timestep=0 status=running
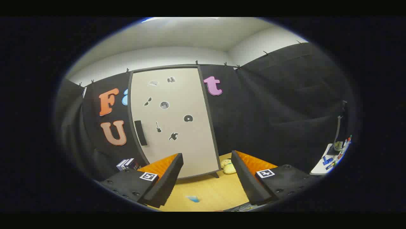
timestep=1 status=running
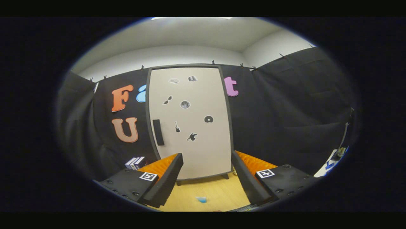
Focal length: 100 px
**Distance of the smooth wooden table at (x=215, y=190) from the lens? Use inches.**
20.0 inches

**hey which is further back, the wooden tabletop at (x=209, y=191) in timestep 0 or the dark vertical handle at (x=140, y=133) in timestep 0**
the wooden tabletop

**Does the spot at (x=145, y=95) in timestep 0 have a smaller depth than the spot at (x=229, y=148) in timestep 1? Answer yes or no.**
yes

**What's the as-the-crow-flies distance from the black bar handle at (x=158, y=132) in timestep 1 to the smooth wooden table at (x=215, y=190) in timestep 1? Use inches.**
21.2 inches

